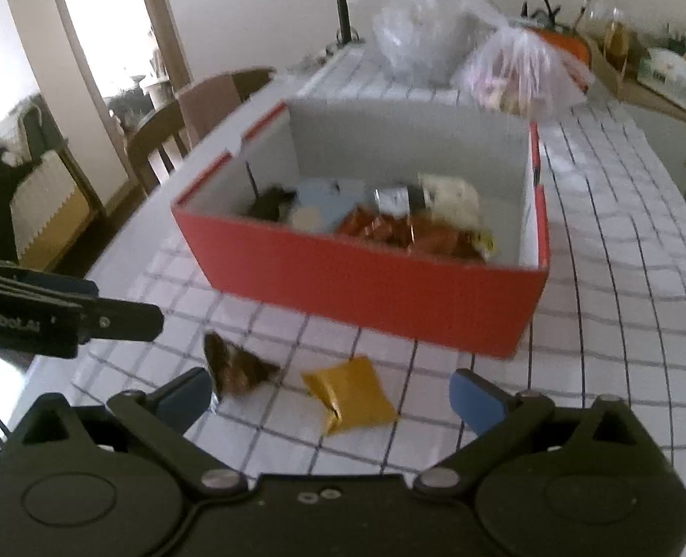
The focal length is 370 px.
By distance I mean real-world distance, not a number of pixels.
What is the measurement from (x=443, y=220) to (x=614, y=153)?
1.265 ft

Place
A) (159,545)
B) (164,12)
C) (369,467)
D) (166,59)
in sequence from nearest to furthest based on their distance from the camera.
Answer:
(159,545), (369,467), (164,12), (166,59)

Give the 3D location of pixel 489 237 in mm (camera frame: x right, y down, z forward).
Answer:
(139, -39, 333)

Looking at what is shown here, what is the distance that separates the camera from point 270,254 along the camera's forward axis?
26.1 cm

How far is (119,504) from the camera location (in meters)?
0.04

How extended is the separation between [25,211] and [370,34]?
161.4cm

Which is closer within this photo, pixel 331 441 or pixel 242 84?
pixel 331 441

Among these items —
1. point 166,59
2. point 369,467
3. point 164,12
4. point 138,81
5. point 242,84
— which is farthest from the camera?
point 138,81

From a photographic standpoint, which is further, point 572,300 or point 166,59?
point 166,59

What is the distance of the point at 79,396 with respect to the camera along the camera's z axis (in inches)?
11.16

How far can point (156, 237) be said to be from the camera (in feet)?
1.41

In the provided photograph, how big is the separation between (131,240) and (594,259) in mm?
550

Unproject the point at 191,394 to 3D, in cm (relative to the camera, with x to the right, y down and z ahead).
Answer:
(-4.7, 3.6, 10.4)

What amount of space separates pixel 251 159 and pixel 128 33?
10.253ft

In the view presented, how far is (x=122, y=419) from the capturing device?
6.8 cm

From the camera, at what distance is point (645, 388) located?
0.722 ft

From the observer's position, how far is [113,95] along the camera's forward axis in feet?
8.36

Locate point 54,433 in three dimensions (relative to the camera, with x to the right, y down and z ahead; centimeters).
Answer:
(-6.8, 3.7, 6.3)

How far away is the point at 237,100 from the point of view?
826 mm

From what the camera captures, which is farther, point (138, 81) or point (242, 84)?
point (138, 81)

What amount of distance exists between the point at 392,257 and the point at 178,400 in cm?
14.6

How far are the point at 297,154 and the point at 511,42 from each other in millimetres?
386

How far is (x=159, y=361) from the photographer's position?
0.994 ft
